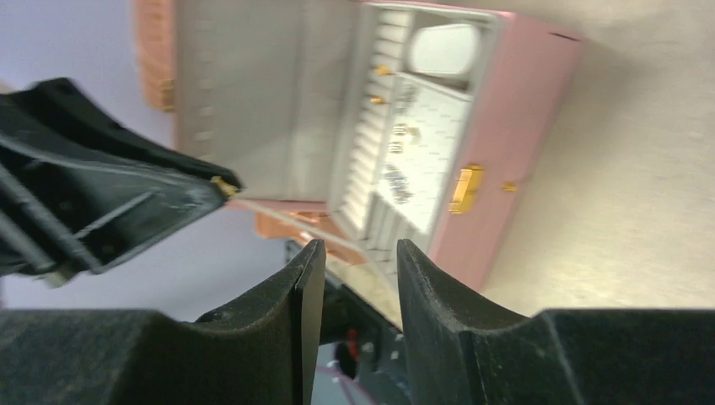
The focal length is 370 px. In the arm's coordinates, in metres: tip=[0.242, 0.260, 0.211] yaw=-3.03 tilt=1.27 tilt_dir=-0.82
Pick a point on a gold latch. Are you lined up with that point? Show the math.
Gold latch: at (472, 172)
Spot straight below the gripper: (620, 229)
Gap right in the image ≈ -0.057 m
Gap up in the image ≈ 0.039 m
Image right, in the arm's axes = (cos(yaw), sin(yaw)) = (cos(-3.03), sin(-3.03)) = (-0.994, -0.111)
Image up, in the arm's axes = (-sin(yaw), cos(yaw)) = (0.111, -0.994)
Move = gap right × image right + gap up × image up = -0.057 × (-0.994, -0.111) + 0.039 × (0.111, -0.994) = (0.061, -0.032) m
Target = tip + move = (0.242, 0.260) + (0.061, -0.032) = (0.303, 0.228) m
Length of the move = √(0.061² + (-0.032)²) = 0.069 m
Lined up (within 0.02 m)? 0.069 ≥ 0.02, so no
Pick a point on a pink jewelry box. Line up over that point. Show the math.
Pink jewelry box: at (398, 149)
Spot straight below the gripper: (620, 229)
Gap right in the image ≈ -0.137 m
Gap up in the image ≈ 0.064 m
Image right, in the arm's axes = (cos(yaw), sin(yaw)) = (cos(-3.03), sin(-3.03)) = (-0.994, -0.111)
Image up, in the arm's axes = (-sin(yaw), cos(yaw)) = (0.111, -0.994)
Move = gap right × image right + gap up × image up = -0.137 × (-0.994, -0.111) + 0.064 × (0.111, -0.994) = (0.143, -0.048) m
Target = tip + move = (0.242, 0.260) + (0.143, -0.048) = (0.385, 0.212) m
Length of the move = √(0.143² + (-0.048)²) = 0.151 m
Already lined up (within 0.02 m)? 0.151 ≥ 0.02, so no
